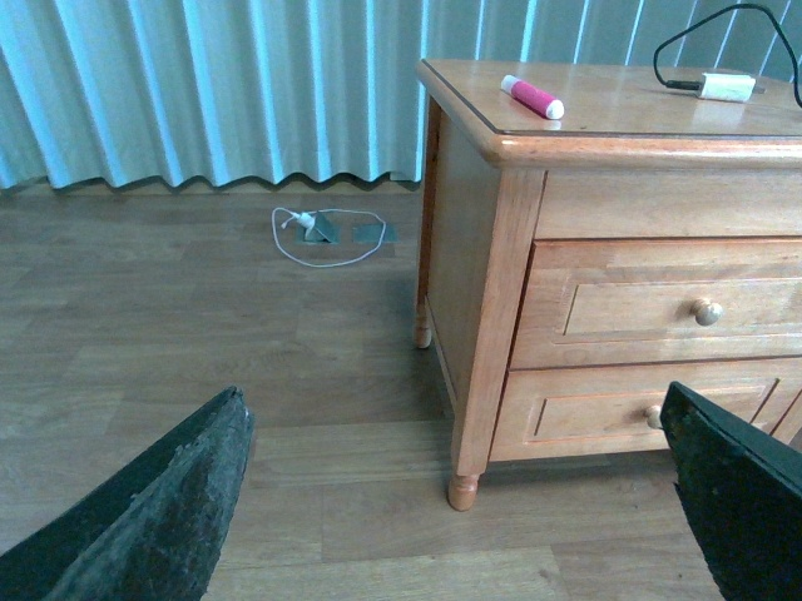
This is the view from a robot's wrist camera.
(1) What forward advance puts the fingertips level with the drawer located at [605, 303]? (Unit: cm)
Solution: roughly 34.4 centimeters
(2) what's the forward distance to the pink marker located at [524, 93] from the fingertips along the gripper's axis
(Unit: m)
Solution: roughly 0.424 meters
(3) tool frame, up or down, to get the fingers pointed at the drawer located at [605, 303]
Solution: down
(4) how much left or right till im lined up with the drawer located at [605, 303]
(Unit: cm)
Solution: 19.2 centimeters right
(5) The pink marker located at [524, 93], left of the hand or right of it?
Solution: right
